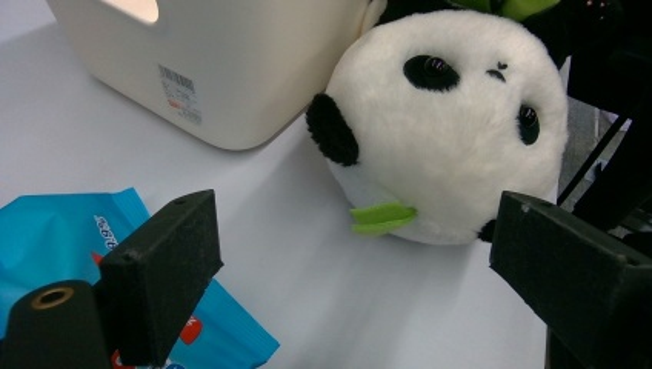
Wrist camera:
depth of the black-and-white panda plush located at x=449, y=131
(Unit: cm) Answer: about 14.4 centimetres
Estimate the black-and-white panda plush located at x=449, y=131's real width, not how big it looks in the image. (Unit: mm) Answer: about 120 millimetres
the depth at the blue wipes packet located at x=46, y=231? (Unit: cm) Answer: about 12.0 centimetres
